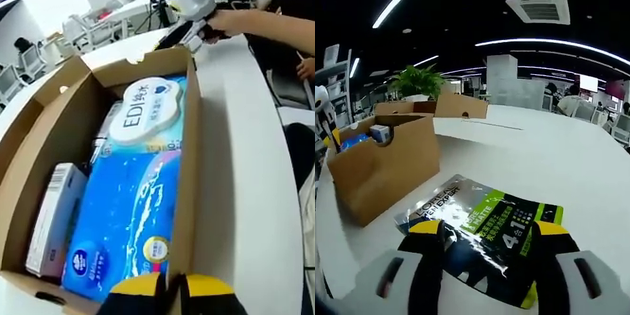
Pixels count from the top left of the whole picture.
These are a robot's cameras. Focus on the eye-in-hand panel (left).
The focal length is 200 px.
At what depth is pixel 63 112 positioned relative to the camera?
223 mm

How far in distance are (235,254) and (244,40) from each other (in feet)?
1.628

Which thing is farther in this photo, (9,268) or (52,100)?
(52,100)

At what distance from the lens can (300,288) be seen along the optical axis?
11.2 centimetres

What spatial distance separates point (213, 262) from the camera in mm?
157

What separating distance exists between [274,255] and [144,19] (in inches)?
97.90

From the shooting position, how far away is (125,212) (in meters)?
0.147

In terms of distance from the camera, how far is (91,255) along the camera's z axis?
0.133m

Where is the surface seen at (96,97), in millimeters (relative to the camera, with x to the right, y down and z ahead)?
(-92, -91, 281)

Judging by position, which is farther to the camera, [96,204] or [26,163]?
[26,163]

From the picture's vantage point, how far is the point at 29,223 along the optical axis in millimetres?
159

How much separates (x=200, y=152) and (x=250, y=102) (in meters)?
0.122

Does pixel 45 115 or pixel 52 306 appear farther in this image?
pixel 45 115

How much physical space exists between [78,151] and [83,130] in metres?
0.032

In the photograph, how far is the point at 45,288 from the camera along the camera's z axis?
110 mm

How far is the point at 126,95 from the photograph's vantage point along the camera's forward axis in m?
0.240

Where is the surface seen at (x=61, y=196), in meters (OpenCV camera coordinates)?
(-0.094, 0.035, 0.175)
